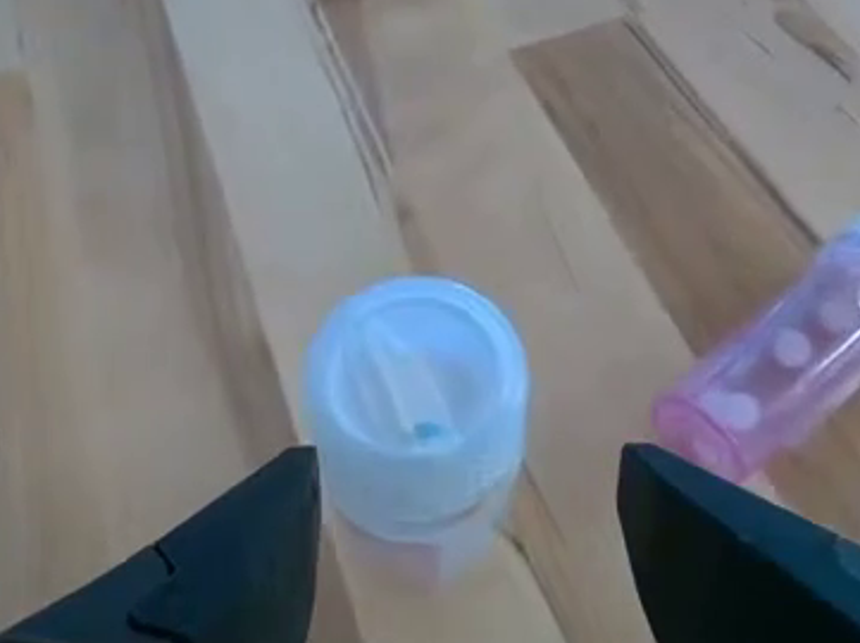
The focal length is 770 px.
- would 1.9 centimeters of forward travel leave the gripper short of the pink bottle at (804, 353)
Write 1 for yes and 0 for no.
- 1
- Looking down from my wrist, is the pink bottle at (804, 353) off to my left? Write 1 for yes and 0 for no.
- 0
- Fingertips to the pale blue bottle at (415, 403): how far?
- about 15 millimeters
